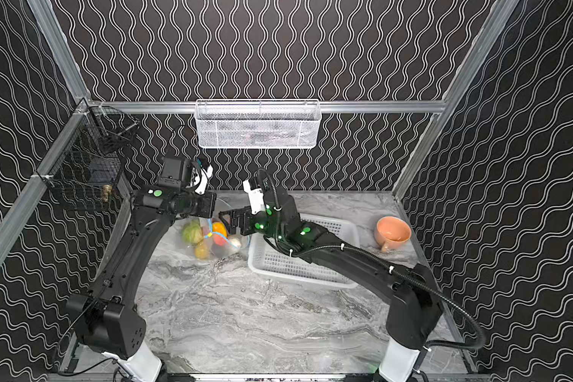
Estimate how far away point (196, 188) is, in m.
0.67
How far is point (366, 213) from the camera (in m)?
1.17
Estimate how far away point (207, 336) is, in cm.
85.3
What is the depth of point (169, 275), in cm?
98.0
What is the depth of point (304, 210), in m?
1.17
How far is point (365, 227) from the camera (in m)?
1.12
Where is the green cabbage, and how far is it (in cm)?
(192, 231), 100.2 cm
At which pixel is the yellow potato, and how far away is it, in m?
(202, 250), 0.964 m
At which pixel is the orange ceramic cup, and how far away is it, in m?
(390, 232), 1.065 m
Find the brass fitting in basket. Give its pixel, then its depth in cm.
(106, 188), 82.9 cm
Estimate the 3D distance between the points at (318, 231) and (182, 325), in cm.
53.1
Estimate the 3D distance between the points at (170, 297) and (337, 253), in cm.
59.9
